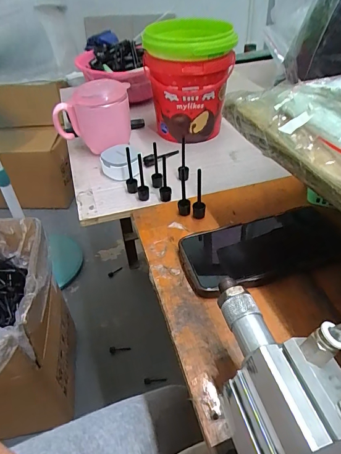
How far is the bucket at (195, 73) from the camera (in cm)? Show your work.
Edge pixels: (189, 18), (189, 143)
Real size ≈ 19.8 cm
Apparent size = 143 - 18 = 125 px
Focal length ≈ 350 px
Distance from the camera = focal length × real size / apparent size = 350 × 19.8 / 125 = 55.4 cm
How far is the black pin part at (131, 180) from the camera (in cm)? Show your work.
Edge pixels: (128, 147), (131, 194)
Real size ≈ 6.0 cm
Apparent size = √((131 - 128)² + (194 - 147)²) = 47 px
Distance from the camera = focal length × real size / apparent size = 350 × 6.0 / 47 = 44.7 cm
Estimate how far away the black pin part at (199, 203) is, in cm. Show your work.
Edge pixels: (199, 168), (198, 219)
Real size ≈ 5.8 cm
Apparent size = √((199 - 198)² + (219 - 168)²) = 51 px
Distance from the camera = focal length × real size / apparent size = 350 × 5.8 / 51 = 39.8 cm
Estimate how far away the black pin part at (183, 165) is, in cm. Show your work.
Edge pixels: (184, 138), (184, 180)
Real size ≈ 5.6 cm
Apparent size = 180 - 138 = 42 px
Distance from the camera = focal length × real size / apparent size = 350 × 5.6 / 42 = 46.7 cm
